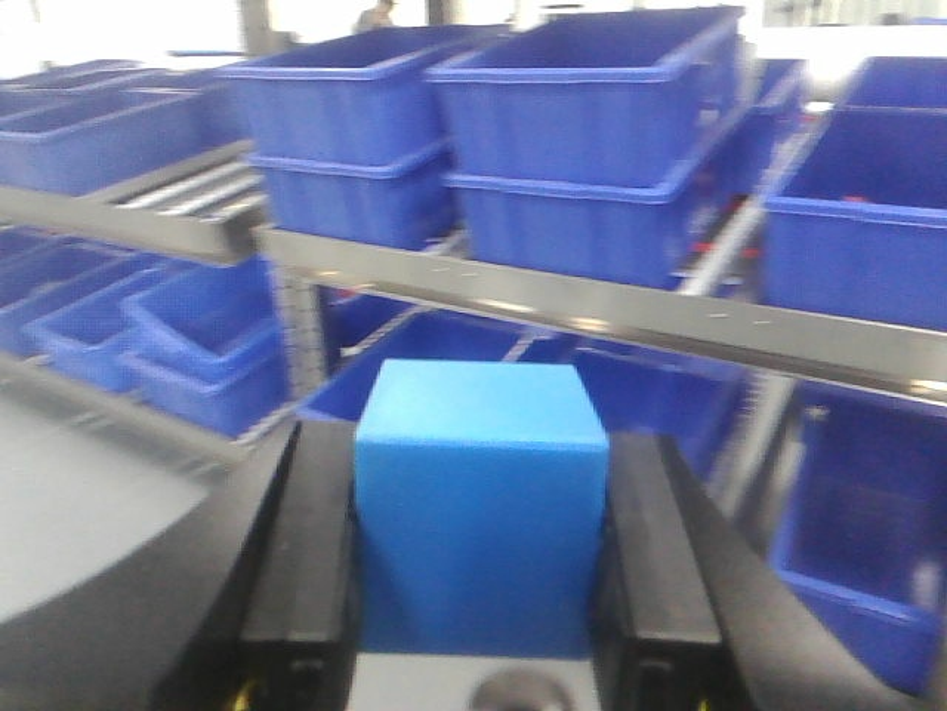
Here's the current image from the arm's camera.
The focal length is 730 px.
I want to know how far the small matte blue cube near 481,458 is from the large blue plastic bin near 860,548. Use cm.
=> Around 180.3 cm, point to point.
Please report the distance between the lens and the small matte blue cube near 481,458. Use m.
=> Its depth is about 0.091 m.
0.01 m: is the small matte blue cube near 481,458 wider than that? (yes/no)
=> Yes
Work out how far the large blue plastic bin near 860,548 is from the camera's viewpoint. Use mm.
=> The camera is 1595 mm from the large blue plastic bin near 860,548.
